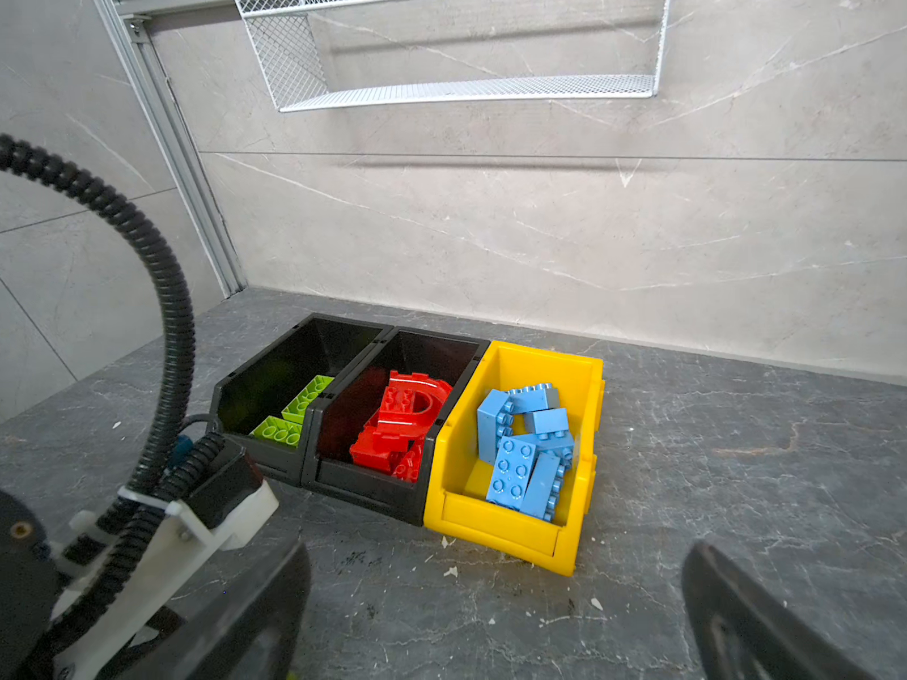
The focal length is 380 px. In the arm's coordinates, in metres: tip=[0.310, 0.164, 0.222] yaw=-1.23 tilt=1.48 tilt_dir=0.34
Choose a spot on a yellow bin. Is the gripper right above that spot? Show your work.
Yellow bin: pixel (459, 513)
Spot straight below the gripper: below the picture
Error right in the picture ~ -0.033 m
Error up in the picture ~ 0.133 m
Picture right, in the arm's axes = (cos(yaw), sin(yaw)) = (cos(-1.23), sin(-1.23)) = (0.334, -0.942)
Picture up, in the arm's axes = (-sin(yaw), cos(yaw)) = (0.942, 0.334)
Move = error right * picture right + error up * picture up = -0.033 * (0.334, -0.942) + 0.133 * (0.942, 0.334) = (0.114, 0.076) m
Goal = tip + move = (0.310, 0.164) + (0.114, 0.076) = (0.424, 0.240) m
Length of the move = sqrt(0.114**2 + 0.076**2) = 0.137 m
Lined up (within 0.02 m)? 0.137 >= 0.02, so no
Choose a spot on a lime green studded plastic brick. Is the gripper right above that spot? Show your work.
Lime green studded plastic brick: pixel (278, 430)
Spot straight below the gripper: below the picture
Error right in the picture ~ -0.231 m
Error up in the picture ~ 0.241 m
Picture right, in the arm's axes = (cos(yaw), sin(yaw)) = (cos(-1.23), sin(-1.23)) = (0.334, -0.942)
Picture up, in the arm's axes = (-sin(yaw), cos(yaw)) = (0.942, 0.334)
Move = error right * picture right + error up * picture up = -0.231 * (0.334, -0.942) + 0.241 * (0.942, 0.334) = (0.150, 0.298) m
Goal = tip + move = (0.310, 0.164) + (0.150, 0.298) = (0.460, 0.462) m
Length of the move = sqrt(0.150**2 + 0.298**2) = 0.334 m
Lined up (within 0.02 m)? 0.334 >= 0.02, so no
